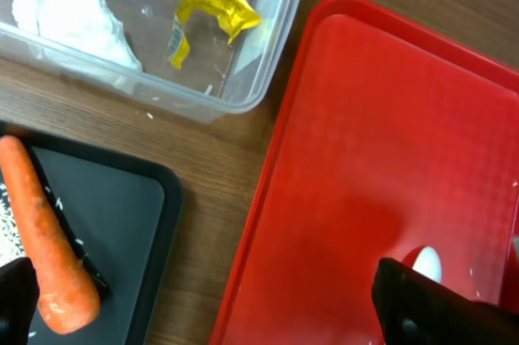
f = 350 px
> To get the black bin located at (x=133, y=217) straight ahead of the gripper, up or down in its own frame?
down
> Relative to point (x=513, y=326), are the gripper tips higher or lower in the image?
higher
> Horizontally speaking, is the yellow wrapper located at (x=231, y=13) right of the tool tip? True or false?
true
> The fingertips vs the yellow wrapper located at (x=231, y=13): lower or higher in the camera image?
lower
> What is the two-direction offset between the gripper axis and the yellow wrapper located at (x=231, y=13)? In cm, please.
1.9 centimeters to the right, 5.1 centimeters up
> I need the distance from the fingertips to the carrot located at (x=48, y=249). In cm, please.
approximately 18.5 centimeters
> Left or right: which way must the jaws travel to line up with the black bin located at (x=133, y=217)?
left
